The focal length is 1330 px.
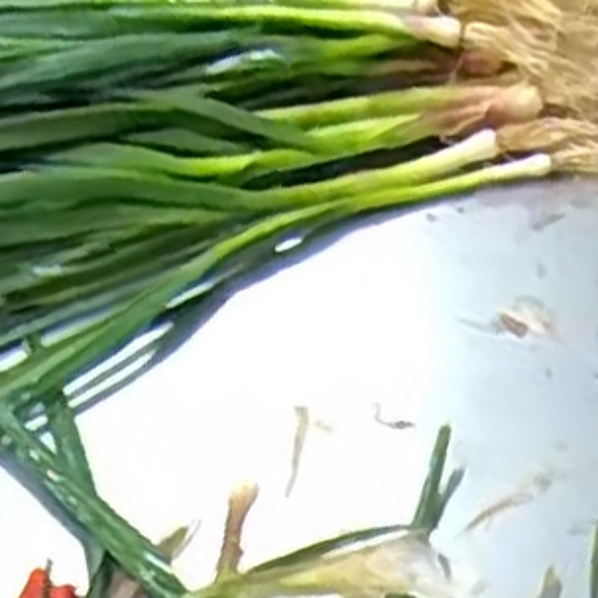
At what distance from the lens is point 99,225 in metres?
0.683

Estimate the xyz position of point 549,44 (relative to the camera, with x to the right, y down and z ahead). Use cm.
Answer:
(13.4, -13.6, 69.5)

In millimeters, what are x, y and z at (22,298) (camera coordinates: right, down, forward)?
(-139, -1, 681)

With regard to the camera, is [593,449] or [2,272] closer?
[593,449]

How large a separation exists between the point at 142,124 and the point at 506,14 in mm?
204

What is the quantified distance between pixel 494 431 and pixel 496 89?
0.670ft

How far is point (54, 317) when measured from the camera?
2.246 feet

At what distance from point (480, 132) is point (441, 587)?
0.264m

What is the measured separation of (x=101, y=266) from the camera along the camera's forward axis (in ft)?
2.246

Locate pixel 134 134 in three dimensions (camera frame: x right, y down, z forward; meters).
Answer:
(-0.086, -0.086, 0.695)

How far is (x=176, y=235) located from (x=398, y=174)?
12.0cm

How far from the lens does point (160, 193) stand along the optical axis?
27.07 inches

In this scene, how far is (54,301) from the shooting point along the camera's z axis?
68.4 cm

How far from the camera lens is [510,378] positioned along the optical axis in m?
0.611

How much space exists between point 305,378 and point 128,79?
19.3cm

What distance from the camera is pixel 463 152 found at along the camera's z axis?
69.7cm

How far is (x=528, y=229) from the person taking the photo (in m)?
0.680

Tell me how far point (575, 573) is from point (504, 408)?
0.300ft

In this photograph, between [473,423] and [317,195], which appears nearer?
[473,423]

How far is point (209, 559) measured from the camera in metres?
0.564

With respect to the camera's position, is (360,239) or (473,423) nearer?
(473,423)
